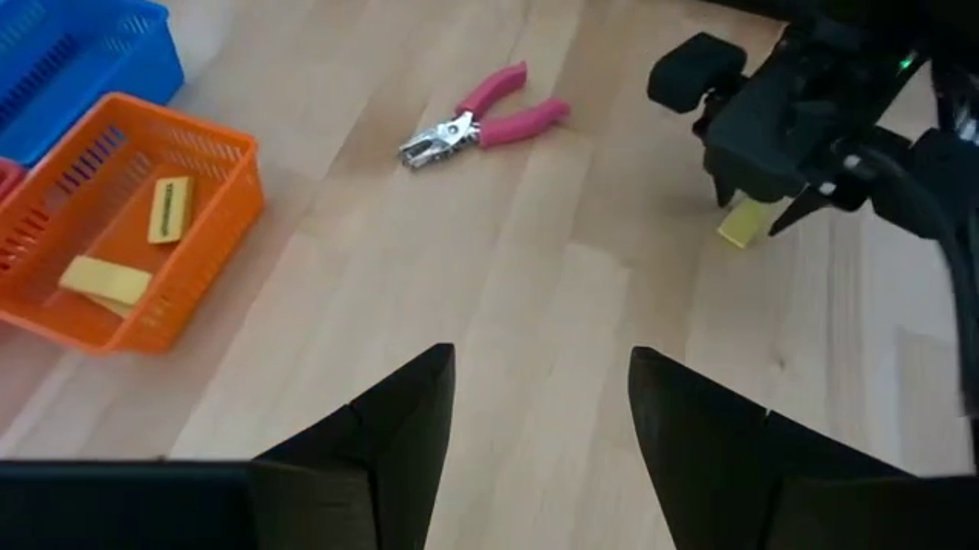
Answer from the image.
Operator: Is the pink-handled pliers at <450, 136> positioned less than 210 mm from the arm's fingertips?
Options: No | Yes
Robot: No
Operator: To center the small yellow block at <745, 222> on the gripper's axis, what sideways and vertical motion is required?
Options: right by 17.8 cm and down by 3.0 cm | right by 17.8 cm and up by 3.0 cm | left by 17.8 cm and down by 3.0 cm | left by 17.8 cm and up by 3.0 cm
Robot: right by 17.8 cm and down by 3.0 cm
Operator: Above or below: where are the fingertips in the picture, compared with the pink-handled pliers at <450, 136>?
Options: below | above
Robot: below
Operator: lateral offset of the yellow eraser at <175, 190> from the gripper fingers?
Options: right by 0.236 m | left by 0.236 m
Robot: left by 0.236 m
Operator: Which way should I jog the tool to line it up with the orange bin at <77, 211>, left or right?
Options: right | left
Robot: left
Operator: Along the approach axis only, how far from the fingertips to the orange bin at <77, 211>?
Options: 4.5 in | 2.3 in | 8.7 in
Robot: 8.7 in
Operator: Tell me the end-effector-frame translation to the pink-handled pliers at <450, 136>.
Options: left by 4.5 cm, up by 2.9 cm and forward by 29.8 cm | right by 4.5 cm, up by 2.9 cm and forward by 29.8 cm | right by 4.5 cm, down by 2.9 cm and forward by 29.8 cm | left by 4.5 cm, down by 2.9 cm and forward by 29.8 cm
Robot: left by 4.5 cm, up by 2.9 cm and forward by 29.8 cm
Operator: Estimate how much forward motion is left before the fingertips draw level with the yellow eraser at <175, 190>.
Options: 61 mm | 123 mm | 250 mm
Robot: 250 mm
